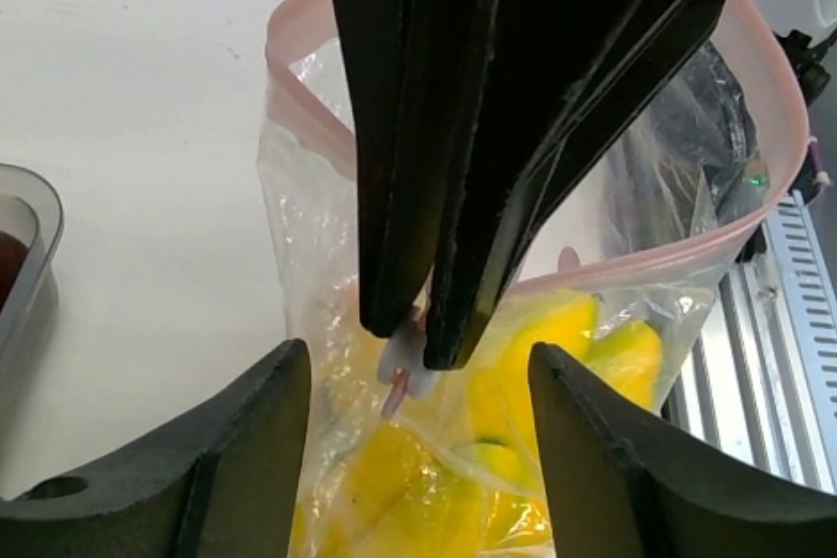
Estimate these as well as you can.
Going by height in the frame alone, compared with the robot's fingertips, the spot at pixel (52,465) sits lower.
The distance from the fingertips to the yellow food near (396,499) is 6.4 centimeters.
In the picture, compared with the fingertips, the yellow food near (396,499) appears lower.
